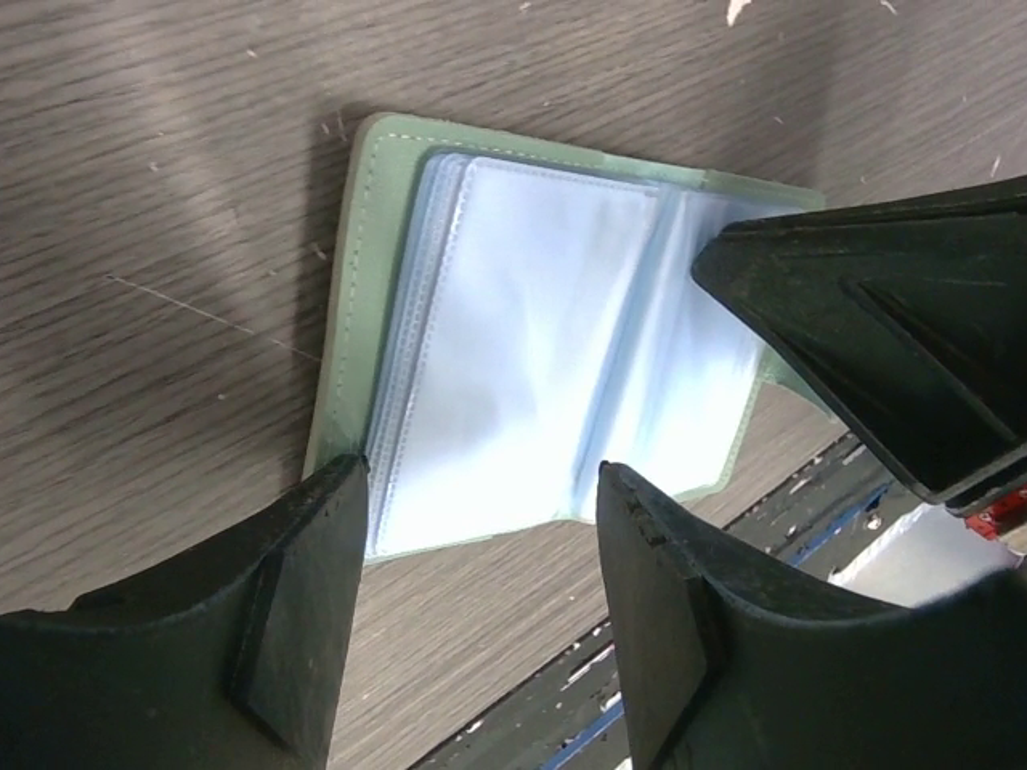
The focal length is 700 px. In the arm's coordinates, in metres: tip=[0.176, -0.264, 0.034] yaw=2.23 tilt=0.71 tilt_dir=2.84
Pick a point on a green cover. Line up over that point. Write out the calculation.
Green cover: pixel (398, 140)
Where the gripper would land: (441, 441)
Offset right in the picture ≈ -0.006 m
Offset up in the picture ≈ 0.067 m
Picture right, in the arm's axes = (cos(yaw), sin(yaw)) = (cos(2.23), sin(2.23)) = (-0.612, 0.790)
Picture up, in the arm's axes = (-sin(yaw), cos(yaw)) = (-0.790, -0.612)
Move = offset right × picture right + offset up × picture up = -0.006 × (-0.612, 0.790) + 0.067 × (-0.790, -0.612) = (-0.049, -0.046) m
Target = tip + move = (0.176, -0.264) + (-0.049, -0.046) = (0.127, -0.310) m
Length of the move = √((-0.049)² + (-0.046)²) = 0.067 m
Lined up before moving (within 0.02 m)? 0.067 ≥ 0.02, so no
